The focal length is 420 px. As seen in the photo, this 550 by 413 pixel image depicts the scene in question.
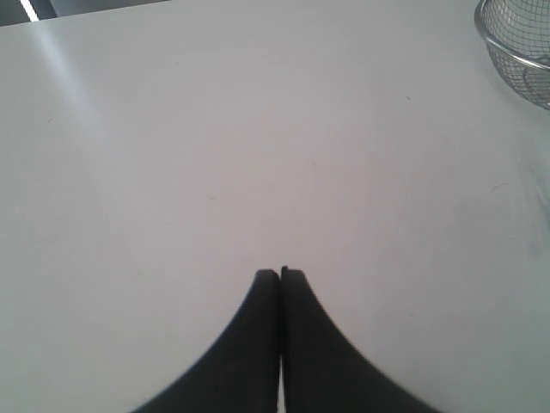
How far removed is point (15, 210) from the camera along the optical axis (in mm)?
349

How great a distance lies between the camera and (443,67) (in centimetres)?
43.2

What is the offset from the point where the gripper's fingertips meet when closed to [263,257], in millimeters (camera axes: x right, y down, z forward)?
(-9, 15, 165)

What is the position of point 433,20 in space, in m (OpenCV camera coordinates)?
(0.191, -0.200, 0.511)

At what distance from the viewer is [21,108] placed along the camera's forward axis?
469 millimetres

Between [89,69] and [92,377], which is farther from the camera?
[89,69]

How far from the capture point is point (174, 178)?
0.36 meters

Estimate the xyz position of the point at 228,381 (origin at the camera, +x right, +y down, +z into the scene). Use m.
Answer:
(-0.007, 0.031, 0.067)

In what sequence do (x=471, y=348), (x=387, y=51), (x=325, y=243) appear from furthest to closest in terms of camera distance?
(x=387, y=51)
(x=325, y=243)
(x=471, y=348)

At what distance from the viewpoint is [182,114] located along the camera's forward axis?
0.43 metres

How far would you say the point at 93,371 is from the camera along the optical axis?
0.24 m

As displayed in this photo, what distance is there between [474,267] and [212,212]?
182mm

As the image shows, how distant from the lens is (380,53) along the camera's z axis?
0.47 m

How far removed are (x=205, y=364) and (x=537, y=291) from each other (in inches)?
9.39

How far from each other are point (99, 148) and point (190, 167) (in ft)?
0.33

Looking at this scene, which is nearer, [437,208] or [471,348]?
[471,348]

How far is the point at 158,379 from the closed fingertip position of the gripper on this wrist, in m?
0.15

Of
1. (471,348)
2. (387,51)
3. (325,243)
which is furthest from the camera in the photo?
(387,51)

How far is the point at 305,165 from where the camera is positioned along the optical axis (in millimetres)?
348

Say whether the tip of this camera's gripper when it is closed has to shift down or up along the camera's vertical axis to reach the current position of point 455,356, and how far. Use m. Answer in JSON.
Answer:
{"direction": "down", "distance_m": 0.057}

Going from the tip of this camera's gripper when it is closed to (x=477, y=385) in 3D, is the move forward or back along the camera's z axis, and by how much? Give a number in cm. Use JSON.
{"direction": "forward", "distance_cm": 9.3}

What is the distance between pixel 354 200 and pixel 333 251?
50mm

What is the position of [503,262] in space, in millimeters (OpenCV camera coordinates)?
(140, 46, 261)

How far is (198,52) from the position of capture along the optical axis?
0.52 meters

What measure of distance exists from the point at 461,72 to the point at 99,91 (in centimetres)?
38.7

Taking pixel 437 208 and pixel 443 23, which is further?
pixel 443 23

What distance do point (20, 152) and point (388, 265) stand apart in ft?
1.17
